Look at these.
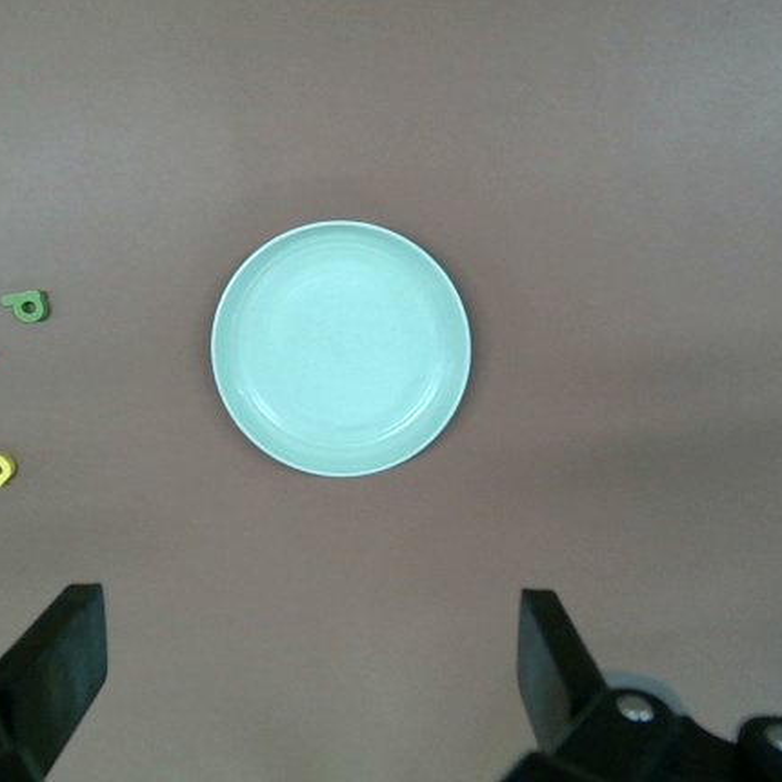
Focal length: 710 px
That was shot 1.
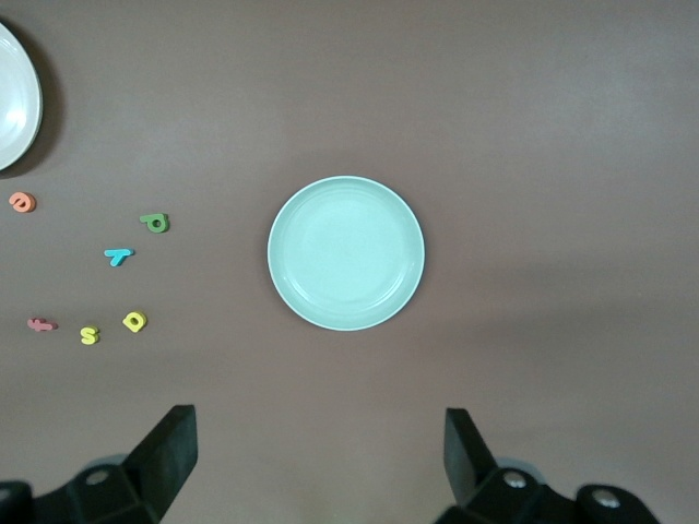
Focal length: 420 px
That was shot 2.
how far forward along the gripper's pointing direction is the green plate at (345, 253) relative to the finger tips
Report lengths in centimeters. 39.7cm
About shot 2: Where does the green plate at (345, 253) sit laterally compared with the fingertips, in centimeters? Right 0.6cm
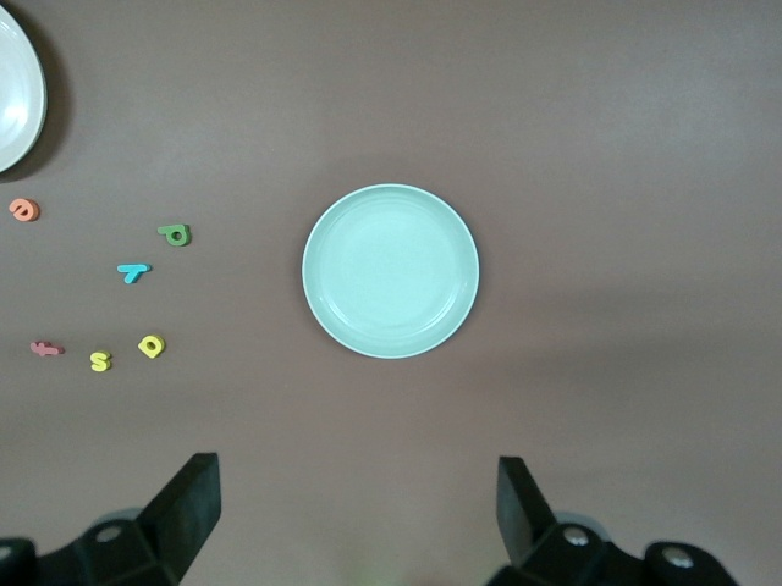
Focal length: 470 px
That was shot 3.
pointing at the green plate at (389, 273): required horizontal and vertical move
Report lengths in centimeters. Right 0.9cm, then up 4.0cm
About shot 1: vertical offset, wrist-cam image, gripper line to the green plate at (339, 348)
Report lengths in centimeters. Up 1.4cm
